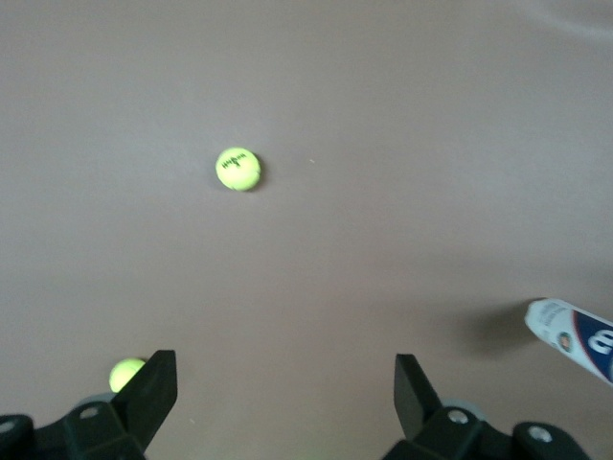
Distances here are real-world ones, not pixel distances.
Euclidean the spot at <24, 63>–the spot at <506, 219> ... 0.882 metres.
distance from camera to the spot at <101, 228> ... 0.670 metres.
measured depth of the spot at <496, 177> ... 0.626 metres.
